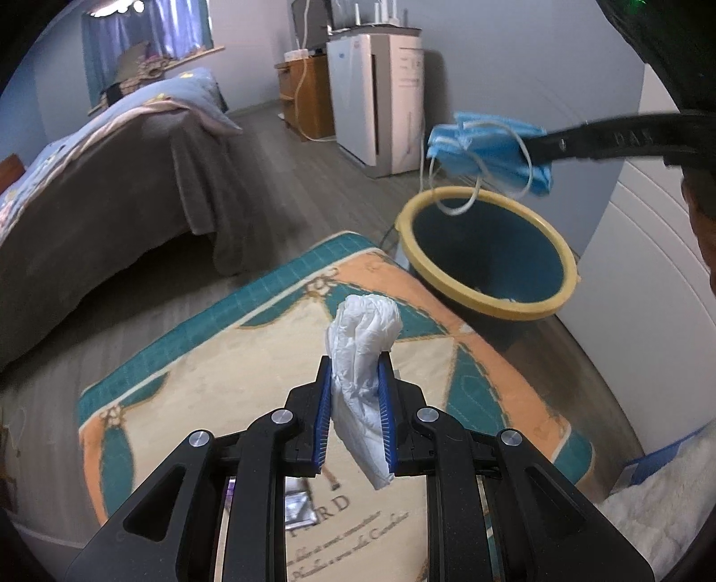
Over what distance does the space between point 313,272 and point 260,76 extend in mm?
3016

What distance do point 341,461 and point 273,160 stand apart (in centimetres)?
135.6

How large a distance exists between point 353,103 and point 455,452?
3.540ft

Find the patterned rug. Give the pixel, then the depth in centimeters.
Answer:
(215, 376), 25.8 centimeters

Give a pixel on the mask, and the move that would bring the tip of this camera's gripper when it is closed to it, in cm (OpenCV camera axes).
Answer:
(488, 152), offset (7.6, -11.8, 0.2)

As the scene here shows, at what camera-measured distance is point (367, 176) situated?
1.00m

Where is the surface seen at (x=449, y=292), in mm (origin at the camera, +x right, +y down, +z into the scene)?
(93, -3, 272)

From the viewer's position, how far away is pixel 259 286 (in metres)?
0.32

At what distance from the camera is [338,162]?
1107 millimetres

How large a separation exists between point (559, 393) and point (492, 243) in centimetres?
33.7

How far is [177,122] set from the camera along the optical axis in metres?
0.42

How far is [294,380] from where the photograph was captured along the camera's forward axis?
0.26 meters

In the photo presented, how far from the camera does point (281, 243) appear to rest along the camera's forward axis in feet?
2.49

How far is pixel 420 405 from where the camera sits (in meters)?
0.08

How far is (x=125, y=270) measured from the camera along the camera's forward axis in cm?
74.4

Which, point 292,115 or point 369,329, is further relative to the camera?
point 292,115

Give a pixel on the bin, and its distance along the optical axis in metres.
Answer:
[488, 251], 0.465 metres

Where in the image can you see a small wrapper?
(298, 511)

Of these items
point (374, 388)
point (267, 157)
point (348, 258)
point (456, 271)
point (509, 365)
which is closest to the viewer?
point (374, 388)

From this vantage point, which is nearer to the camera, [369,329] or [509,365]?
[369,329]

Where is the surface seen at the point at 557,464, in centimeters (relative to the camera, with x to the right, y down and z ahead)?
(18.2, 15.4, 16.7)

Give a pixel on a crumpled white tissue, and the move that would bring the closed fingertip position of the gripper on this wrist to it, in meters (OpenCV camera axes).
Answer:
(363,340), offset (0.002, -0.017, -0.023)
